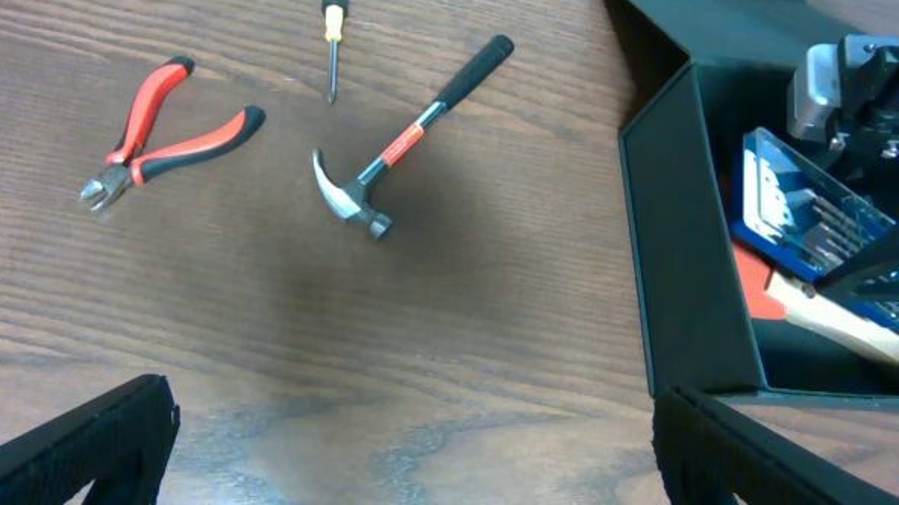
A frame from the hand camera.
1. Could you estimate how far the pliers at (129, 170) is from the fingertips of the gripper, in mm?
254 mm
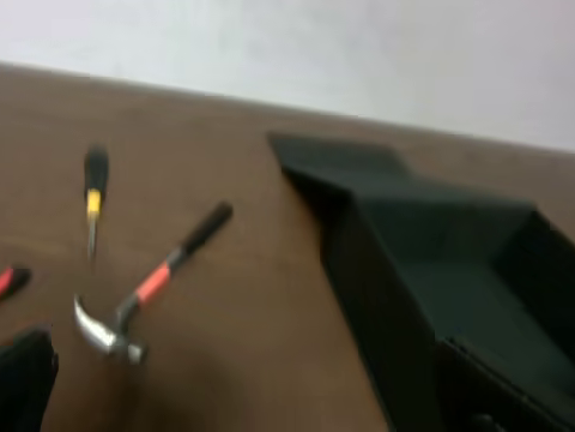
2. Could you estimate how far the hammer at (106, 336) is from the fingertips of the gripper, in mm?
187 mm
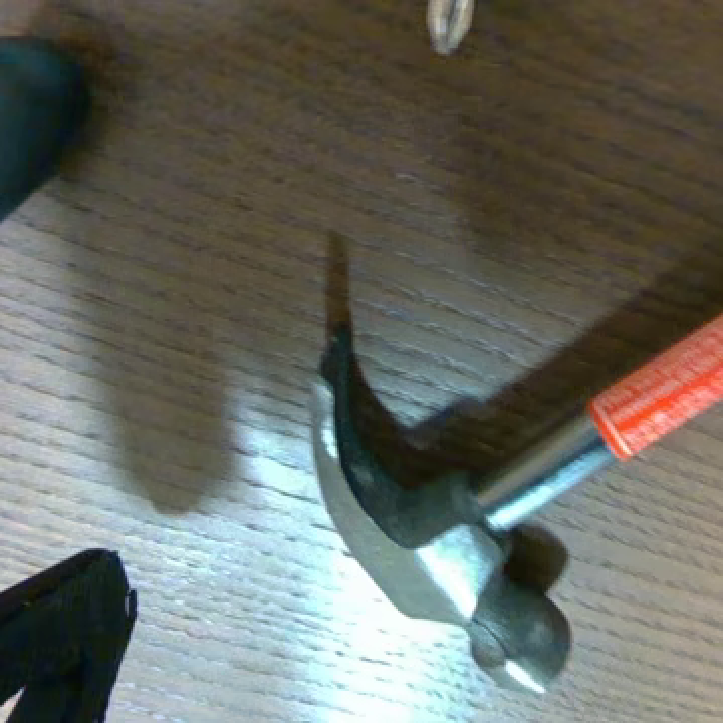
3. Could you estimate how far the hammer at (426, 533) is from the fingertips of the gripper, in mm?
9 mm
